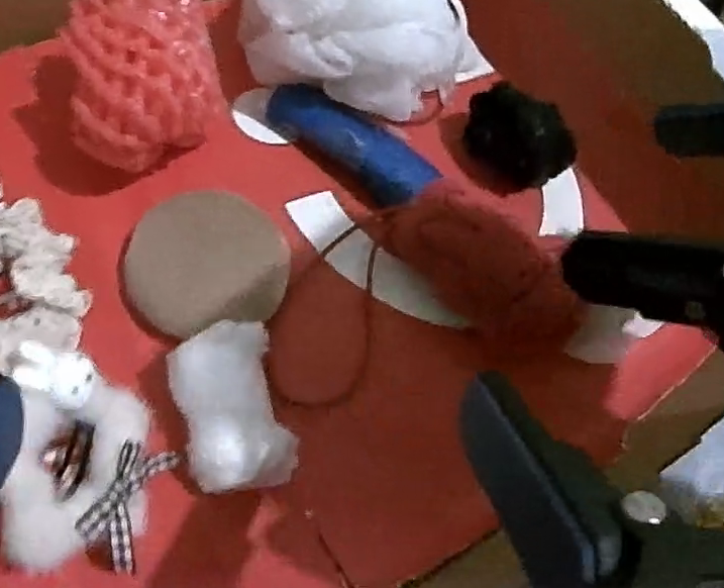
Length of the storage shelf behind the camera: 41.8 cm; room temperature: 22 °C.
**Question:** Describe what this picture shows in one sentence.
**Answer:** Soft craft-like items, including a pink net, white wads, a blue roll, a bundle of dark red yarn and a black fluffy ball, lie with a brown disc on a red surface, with dark gripper fingers at the right.

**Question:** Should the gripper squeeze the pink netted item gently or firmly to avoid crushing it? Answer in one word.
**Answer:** Gently

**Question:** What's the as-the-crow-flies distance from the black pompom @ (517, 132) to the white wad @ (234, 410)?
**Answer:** My estimate is 0.150 m.

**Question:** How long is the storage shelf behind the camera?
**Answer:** It is 41.8 cm long.

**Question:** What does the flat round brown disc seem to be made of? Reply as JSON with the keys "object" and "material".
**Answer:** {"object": "round brown disc", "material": "cardboard"}

